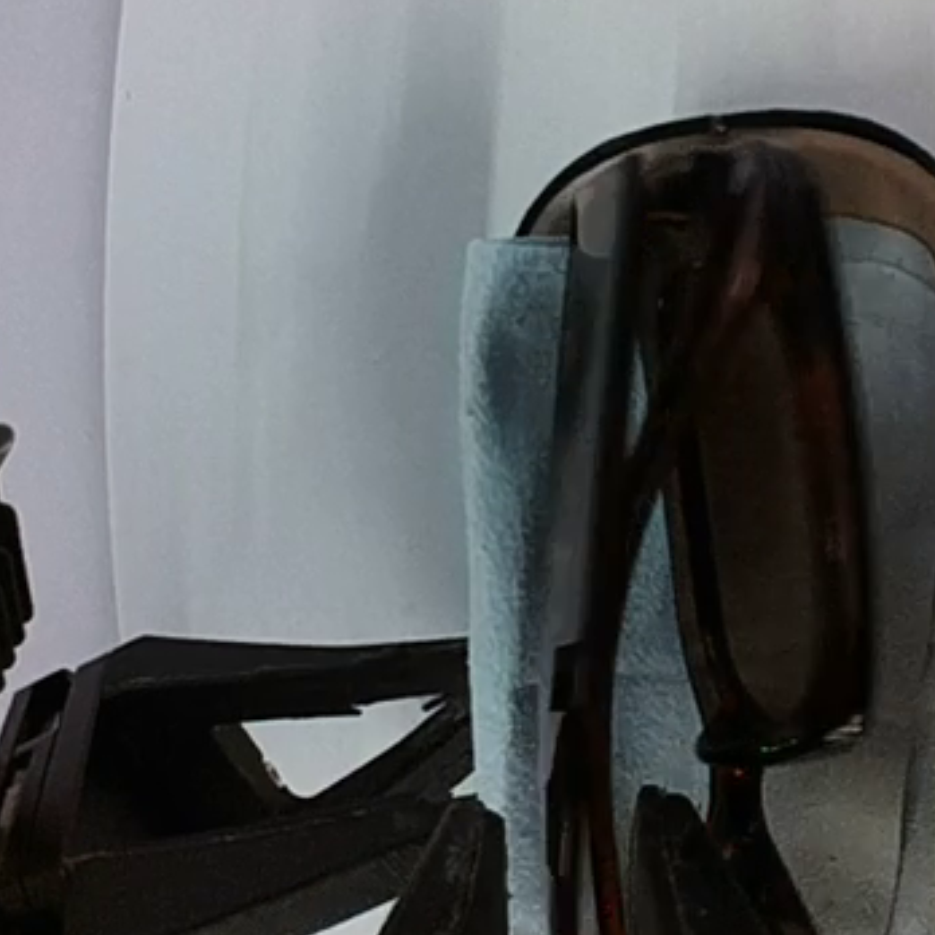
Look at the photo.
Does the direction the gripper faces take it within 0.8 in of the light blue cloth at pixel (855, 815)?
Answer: no
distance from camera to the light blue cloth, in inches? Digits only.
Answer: 4.0
